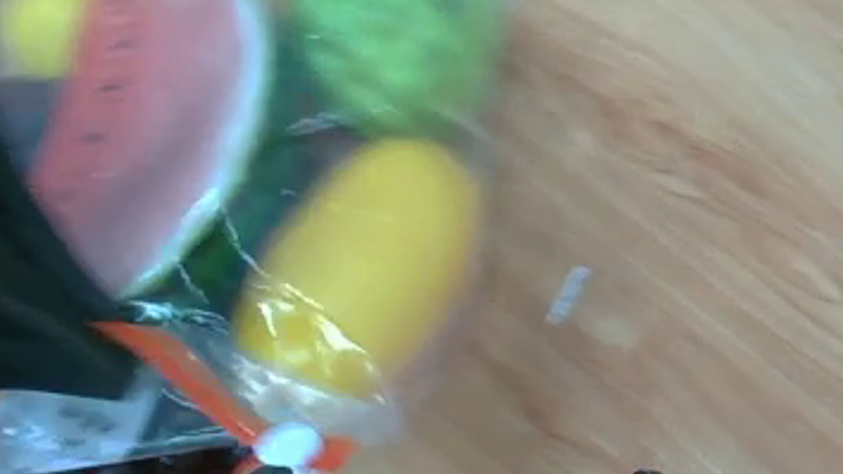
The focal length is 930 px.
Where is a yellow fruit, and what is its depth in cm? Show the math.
Position in the image: (358, 282)
Edge pixels: (297, 215), (442, 323)
Size in pixels = √((442 - 297)² + (323 - 215)²) = 181 px
Physical size ≈ 5.6 cm
Distance = focal length × physical size / size in pixels = 930 × 5.6 / 181 = 28.8 cm
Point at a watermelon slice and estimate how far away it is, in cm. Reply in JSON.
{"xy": [153, 134], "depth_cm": 26.9}
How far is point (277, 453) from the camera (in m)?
0.238
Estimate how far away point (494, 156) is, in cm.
37.6
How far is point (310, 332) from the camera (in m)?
0.264
